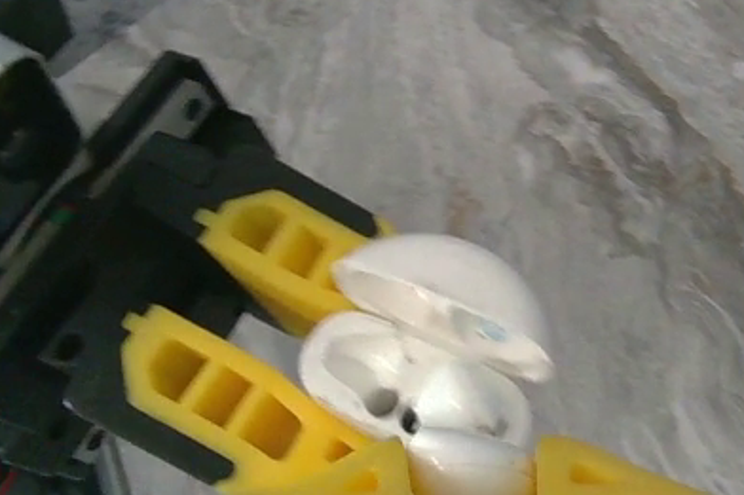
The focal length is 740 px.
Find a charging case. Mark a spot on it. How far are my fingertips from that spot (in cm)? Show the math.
Where the fingertips would meet: pixel (475, 480), depth ≈ 9.3 cm
Charging case: pixel (446, 330), depth ≈ 14.5 cm
Forward = object depth − fingertip depth = 14.5 − 9.3 = 5.2 cm
Right of the fingertips ≈ -0.5 cm
Down from the fingertips ≈ -1.0 cm
Straight-line distance = √(forward² + right² + down²) = √(5.2² + (-0.5)² + (-1.0)²) = 5.3 cm
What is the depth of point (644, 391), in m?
0.304
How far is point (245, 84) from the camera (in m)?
0.482
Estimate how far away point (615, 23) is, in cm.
40.6
